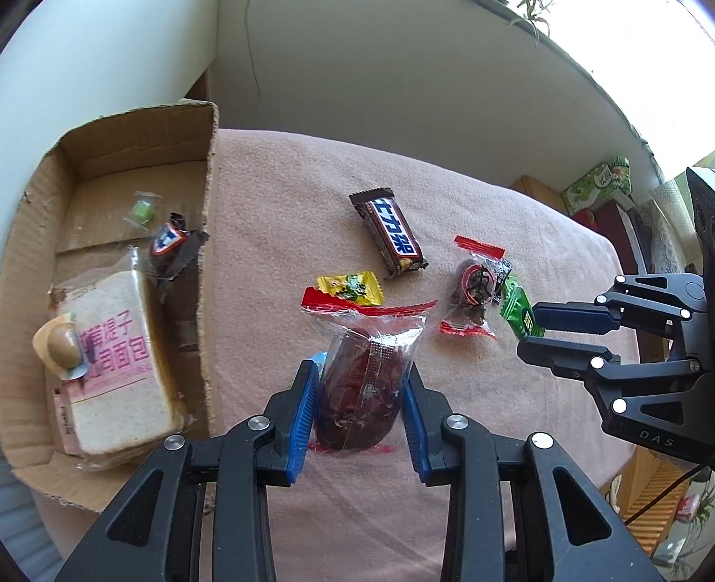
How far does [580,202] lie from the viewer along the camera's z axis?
75.2 cm

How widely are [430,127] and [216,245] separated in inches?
26.36

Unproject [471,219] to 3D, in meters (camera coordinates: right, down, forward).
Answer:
(0.116, -0.073, 0.270)

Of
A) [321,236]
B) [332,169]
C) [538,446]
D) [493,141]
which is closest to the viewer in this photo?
[538,446]

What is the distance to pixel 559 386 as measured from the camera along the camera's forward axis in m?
0.239

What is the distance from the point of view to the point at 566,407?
0.232 meters

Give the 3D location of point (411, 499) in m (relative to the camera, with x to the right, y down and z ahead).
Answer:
(0.040, 0.152, 0.167)

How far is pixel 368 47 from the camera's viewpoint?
0.434 metres

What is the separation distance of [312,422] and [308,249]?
0.138m

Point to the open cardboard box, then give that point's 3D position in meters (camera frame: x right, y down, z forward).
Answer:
(208, 180), at (-0.083, -0.062, 0.137)

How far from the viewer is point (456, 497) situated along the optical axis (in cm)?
5.3

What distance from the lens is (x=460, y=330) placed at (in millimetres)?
215

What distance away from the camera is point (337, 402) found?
92 millimetres

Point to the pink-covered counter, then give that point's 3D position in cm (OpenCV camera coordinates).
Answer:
(279,208), at (-6.1, -6.5, 21.3)

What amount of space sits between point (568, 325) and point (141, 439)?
0.816 ft

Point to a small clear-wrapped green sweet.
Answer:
[144,213]

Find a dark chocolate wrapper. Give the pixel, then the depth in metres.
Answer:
(174, 250), 0.123 metres

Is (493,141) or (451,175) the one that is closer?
(451,175)

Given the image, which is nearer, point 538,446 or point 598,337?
point 538,446

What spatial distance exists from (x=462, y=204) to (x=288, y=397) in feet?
0.848

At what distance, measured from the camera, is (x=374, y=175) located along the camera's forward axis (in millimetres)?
250
